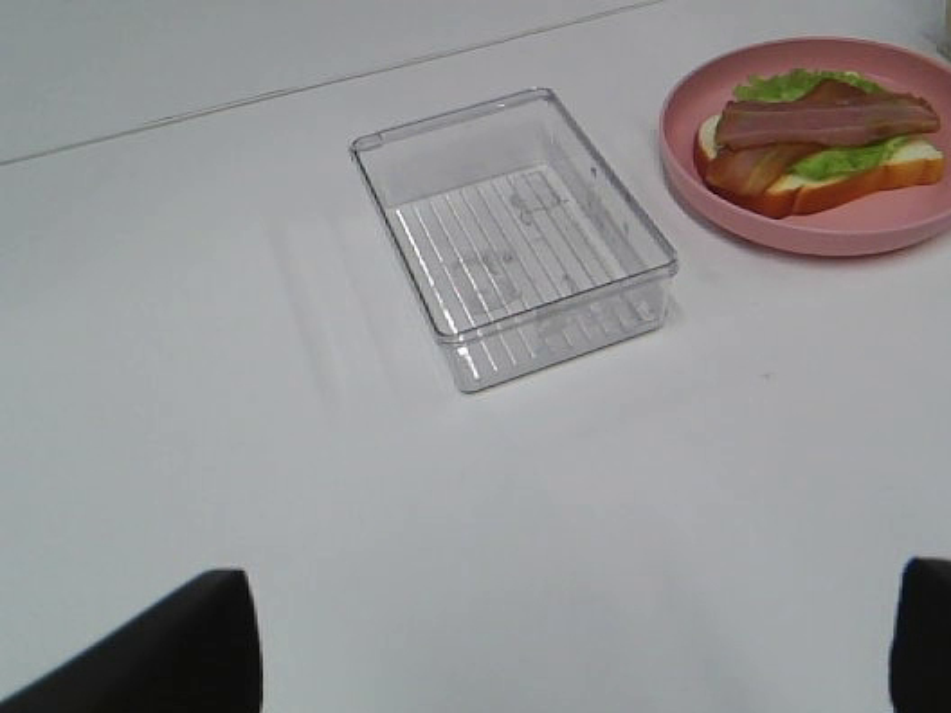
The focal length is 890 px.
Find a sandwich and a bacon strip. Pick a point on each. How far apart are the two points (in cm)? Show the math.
Sandwich: at (802, 143), depth ≈ 54.6 cm
Bacon strip: at (861, 117), depth ≈ 55.2 cm
Offset in the image plane ≈ 4.2 cm
Depth offset = 55.2 - 54.6 = 0.6 cm
Distance = √(offset in the image plane² + depth offset²) = √(4.2² + 0.6²) = 4.2 cm
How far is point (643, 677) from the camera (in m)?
0.367
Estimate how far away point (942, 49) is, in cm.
66.6
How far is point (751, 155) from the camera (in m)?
0.543
